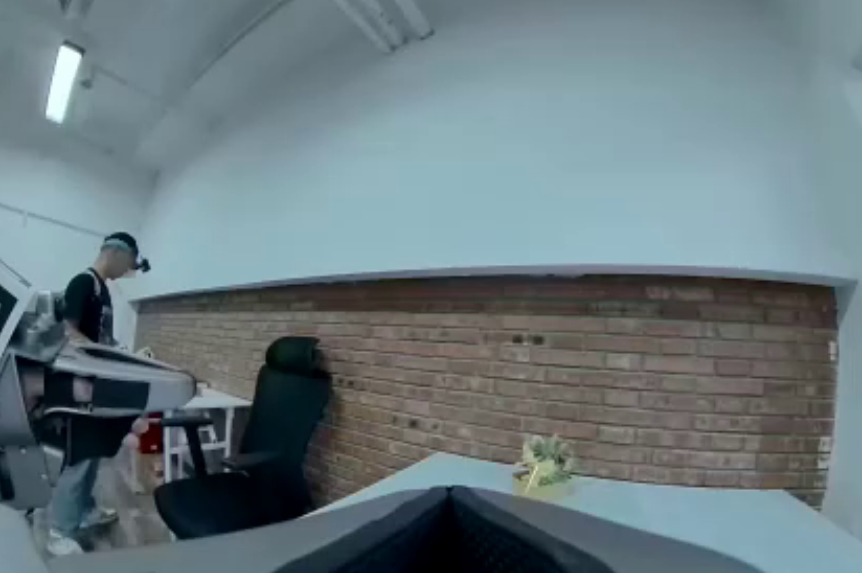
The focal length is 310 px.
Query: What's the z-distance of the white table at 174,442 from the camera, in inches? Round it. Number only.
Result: 60
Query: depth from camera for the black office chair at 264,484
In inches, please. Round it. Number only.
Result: 45
